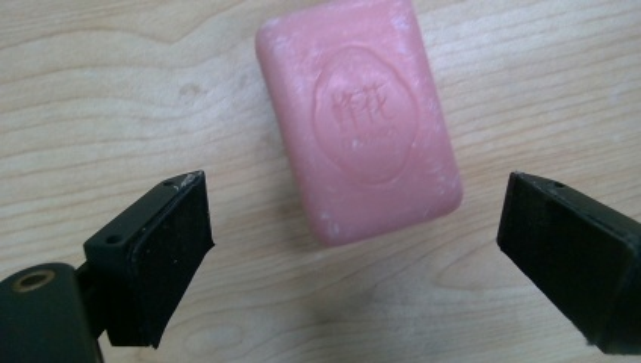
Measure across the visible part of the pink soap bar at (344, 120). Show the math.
Physical size ≈ 5.0 cm
Endpoints: (283, 138), (435, 95)
Size in pixels = sqrt((435 - 283)^2 + (138 - 95)^2) = 158 px
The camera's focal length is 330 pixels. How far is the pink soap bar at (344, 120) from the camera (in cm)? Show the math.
Depth = focal length * physical size / size in pixels = 330 * 5.0 / 158 = 10.4 cm
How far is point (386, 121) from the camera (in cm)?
10.1
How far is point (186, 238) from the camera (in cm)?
8.3
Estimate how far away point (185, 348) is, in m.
0.136
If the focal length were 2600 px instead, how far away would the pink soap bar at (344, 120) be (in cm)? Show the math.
Depth = focal length * physical size / size in pixels = 2600 * 5.0 / 158 = 82.3 cm
